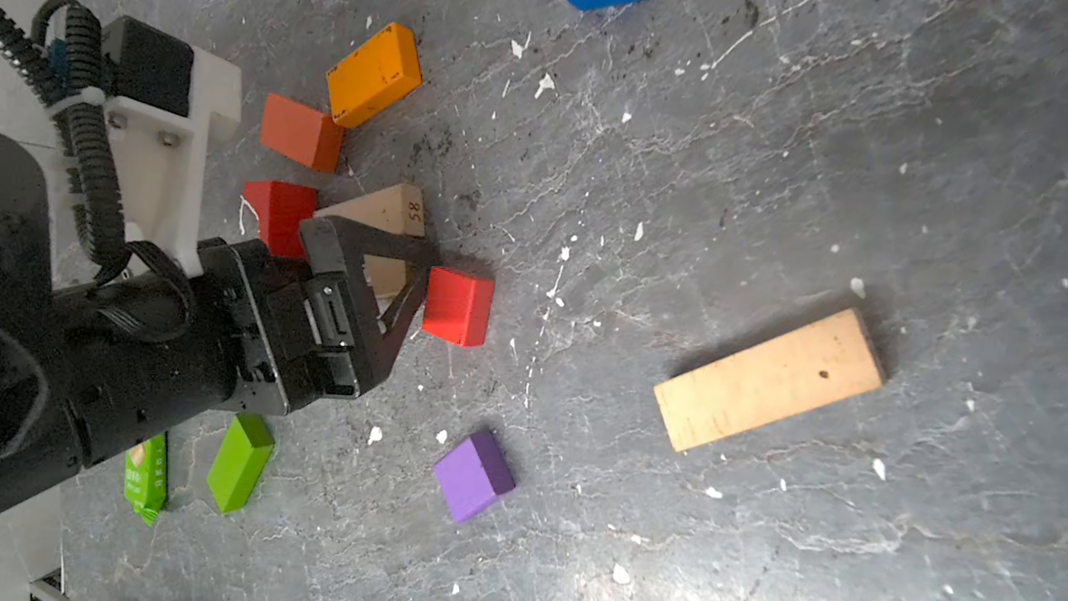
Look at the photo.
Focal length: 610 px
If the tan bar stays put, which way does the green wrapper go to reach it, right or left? right
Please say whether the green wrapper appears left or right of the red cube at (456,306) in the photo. left
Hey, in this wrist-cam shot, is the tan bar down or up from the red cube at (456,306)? up
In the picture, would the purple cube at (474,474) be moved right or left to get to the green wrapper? left
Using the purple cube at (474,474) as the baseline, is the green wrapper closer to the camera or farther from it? farther
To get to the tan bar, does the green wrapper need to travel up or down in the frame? up
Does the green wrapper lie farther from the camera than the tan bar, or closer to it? farther
